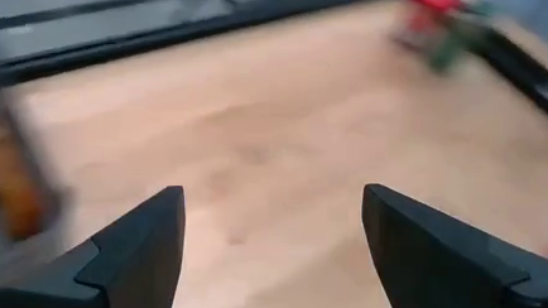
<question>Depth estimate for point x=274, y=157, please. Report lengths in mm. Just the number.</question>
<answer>443</answer>
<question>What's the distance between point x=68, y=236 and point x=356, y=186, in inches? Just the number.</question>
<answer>11.4</answer>
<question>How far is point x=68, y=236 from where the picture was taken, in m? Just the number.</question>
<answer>0.327</answer>
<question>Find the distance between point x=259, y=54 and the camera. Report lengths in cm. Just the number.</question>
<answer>52.8</answer>
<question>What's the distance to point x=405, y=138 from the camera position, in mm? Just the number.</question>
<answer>524</answer>
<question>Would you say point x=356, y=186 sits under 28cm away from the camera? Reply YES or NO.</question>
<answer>NO.</answer>
